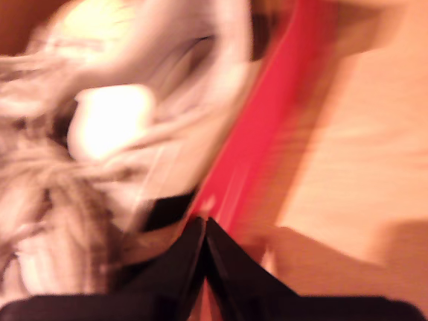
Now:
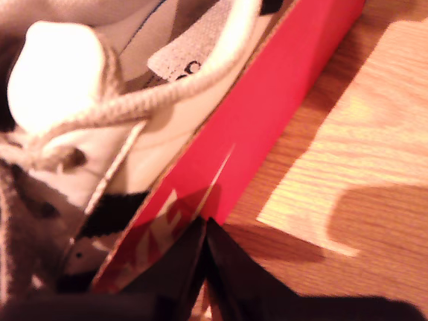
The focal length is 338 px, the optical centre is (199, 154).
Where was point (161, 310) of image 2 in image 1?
on the gripper
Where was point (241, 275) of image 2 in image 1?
on the gripper
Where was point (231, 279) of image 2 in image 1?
on the gripper
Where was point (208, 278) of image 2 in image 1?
on the gripper
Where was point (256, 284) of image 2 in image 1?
on the gripper
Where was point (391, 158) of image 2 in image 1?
[328, 147]
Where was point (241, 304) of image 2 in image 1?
on the gripper
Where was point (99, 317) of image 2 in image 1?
on the gripper
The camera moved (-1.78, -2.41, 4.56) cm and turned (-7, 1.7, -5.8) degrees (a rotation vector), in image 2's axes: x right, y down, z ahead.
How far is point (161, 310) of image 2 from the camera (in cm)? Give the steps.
In image 1: it moves with the camera, so can't triangulate
Depth: about 5.9 cm
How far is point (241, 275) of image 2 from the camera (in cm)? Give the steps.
In image 1: it moves with the camera, so can't triangulate
Depth: about 8.7 cm
